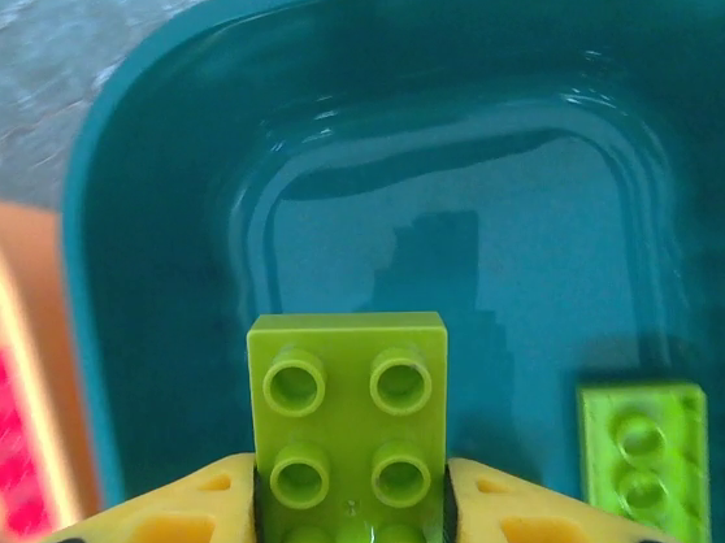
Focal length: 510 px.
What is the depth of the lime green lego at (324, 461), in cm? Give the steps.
Real size ≈ 3.0 cm
Edges: (255, 462), (445, 460)
Apparent size = √((445 - 255)² + (462 - 460)²) = 190 px
Distance = focal length × real size / apparent size = 510 × 3.0 / 190 = 8.1 cm
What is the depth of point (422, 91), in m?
0.142
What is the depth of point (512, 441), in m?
0.163
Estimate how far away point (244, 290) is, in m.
0.168
